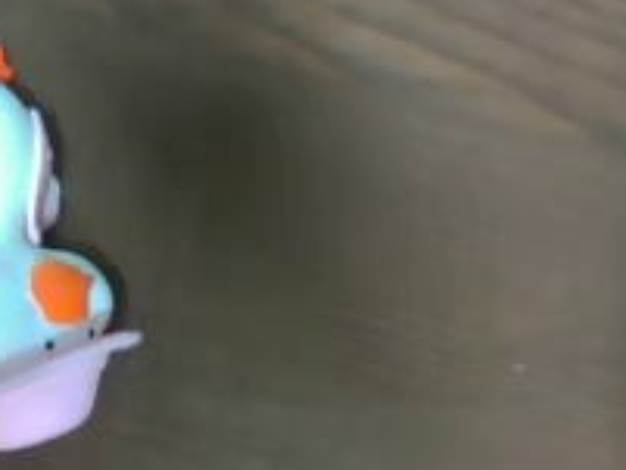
The surface at (471, 94) sits 35.8cm from the camera.
The photo places the surface at (337, 297) at a depth of 32.2cm.
Along the camera's viewing axis, the surface at (309, 225) is 32.7cm out.
Along the camera's viewing axis, the surface at (434, 294) is 33.1cm out.
Looking through the camera, the surface at (487, 38) is about 36.7cm away.
